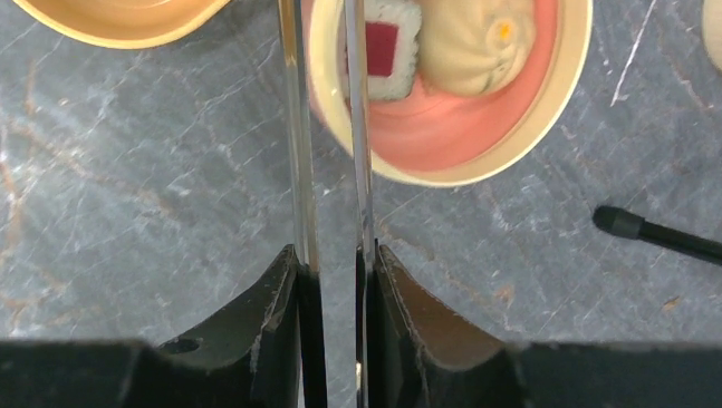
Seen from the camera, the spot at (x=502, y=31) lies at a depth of 19.9 cm.
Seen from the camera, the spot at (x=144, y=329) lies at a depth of 23.7 cm.
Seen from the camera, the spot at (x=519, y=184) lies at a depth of 28.9 cm.
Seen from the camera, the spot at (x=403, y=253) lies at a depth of 27.7 cm.
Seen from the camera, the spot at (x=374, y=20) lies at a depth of 18.7 cm.
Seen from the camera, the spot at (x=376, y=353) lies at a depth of 11.6 cm.
